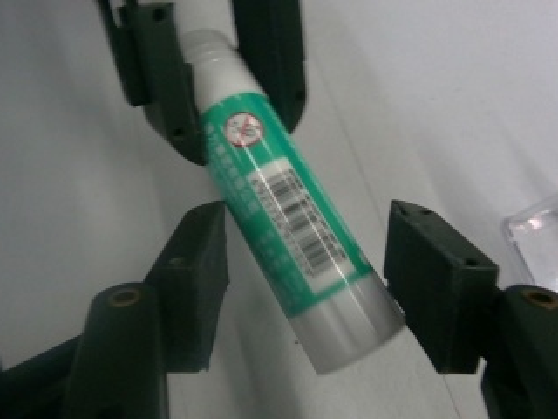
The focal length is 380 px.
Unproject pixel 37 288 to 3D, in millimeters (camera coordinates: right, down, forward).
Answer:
(-75, 25, 116)

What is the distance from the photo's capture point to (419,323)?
80mm

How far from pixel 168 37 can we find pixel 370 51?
15.2 centimetres

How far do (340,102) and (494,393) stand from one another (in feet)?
0.480

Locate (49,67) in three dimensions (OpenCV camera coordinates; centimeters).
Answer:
(-9.2, -5.7, 14.9)

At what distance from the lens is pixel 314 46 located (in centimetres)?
19.7

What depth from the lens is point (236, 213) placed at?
0.092 meters

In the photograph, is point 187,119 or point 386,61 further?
point 386,61

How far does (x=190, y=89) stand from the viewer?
0.099 m

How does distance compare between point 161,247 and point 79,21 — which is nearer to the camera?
point 161,247

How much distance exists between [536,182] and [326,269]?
17.1 cm

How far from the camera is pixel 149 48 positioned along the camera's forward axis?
84 millimetres

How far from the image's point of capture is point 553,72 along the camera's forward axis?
249 mm

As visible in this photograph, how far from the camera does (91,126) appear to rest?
0.471 ft

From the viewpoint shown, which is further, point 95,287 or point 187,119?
point 95,287

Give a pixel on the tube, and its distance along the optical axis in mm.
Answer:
(288,217), 90 mm

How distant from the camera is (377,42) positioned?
212 mm

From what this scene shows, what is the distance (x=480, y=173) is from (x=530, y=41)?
13.7 cm
